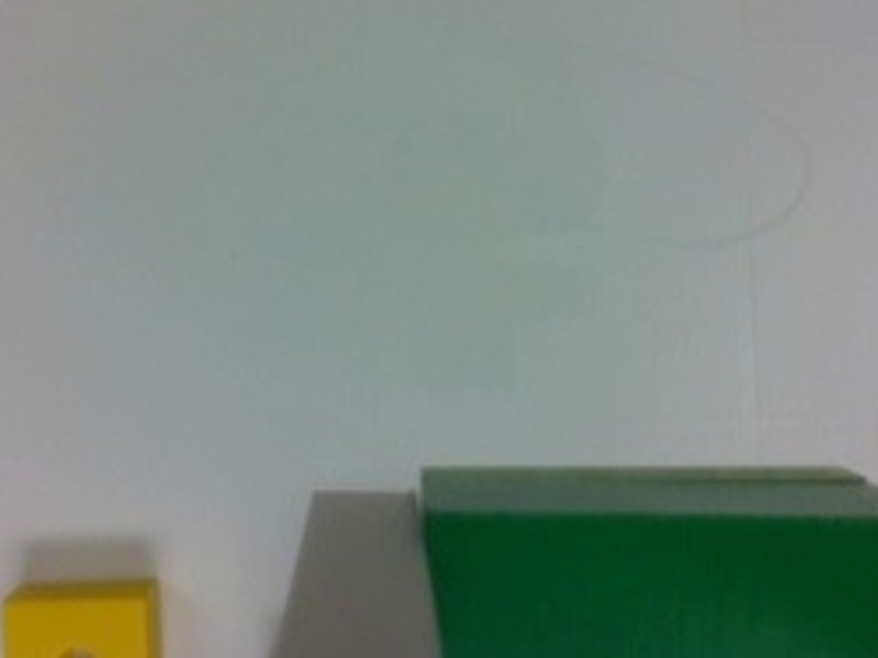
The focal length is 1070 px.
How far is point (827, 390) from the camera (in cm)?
38.2
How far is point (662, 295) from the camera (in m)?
0.382
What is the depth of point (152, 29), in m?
0.381
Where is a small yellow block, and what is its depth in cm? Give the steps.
Pixel: (50, 621)
Edges: (5, 623), (159, 623)
Apparent size = 159 - 5 = 154 px
Physical size ≈ 5.2 cm
Distance from the camera = focal length · physical size / apparent size = 1070 · 5.2 / 154 = 36.1 cm
